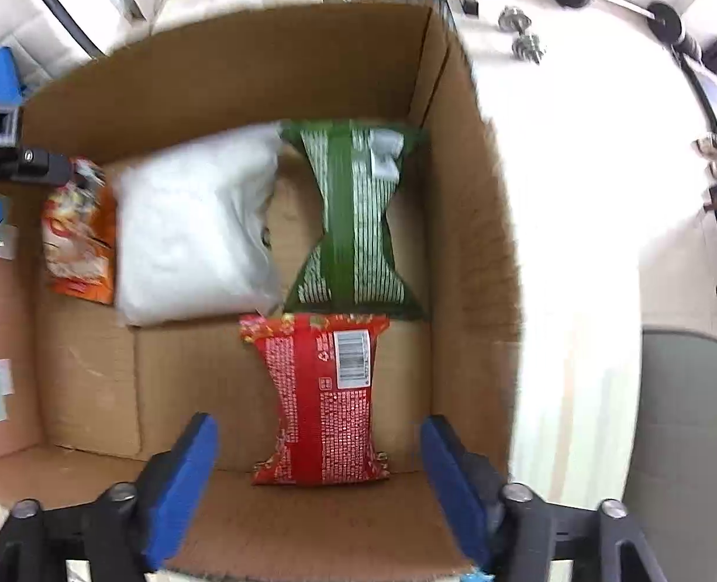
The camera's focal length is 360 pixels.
Along the viewing direction, how far away is the open cardboard box at pixel 233,63? Round it. -> 16 cm
Give a pixel on a green bag, and its distance along the optical axis in centimetres. -> 355,221, 17 cm
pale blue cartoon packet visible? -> nope
